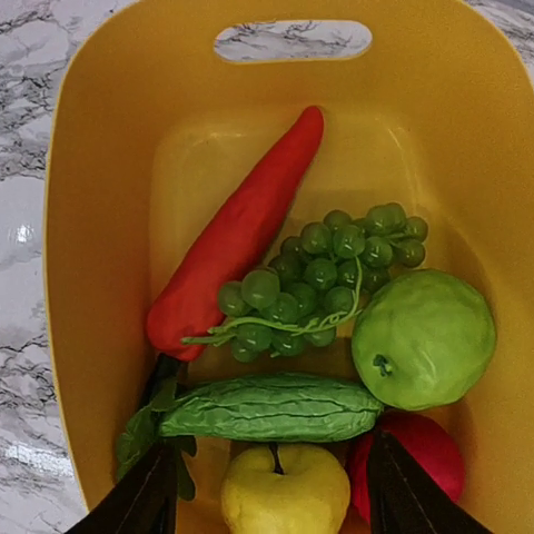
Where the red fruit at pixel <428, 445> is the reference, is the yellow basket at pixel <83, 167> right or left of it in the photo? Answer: left
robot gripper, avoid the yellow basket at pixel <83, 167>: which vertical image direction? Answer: down
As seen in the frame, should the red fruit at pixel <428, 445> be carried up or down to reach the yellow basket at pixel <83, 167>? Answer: up
